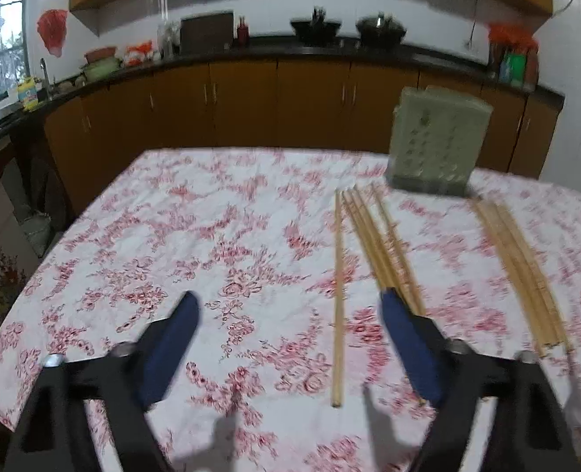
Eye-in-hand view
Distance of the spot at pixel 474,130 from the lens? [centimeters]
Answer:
28.7 centimeters.
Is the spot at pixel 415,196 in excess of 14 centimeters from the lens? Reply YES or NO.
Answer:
YES
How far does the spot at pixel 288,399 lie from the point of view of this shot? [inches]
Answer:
I'd say 6.5 inches.
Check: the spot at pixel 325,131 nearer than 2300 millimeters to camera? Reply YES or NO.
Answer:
YES
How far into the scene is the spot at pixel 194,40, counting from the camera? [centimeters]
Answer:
Looks like 151.4 centimeters.
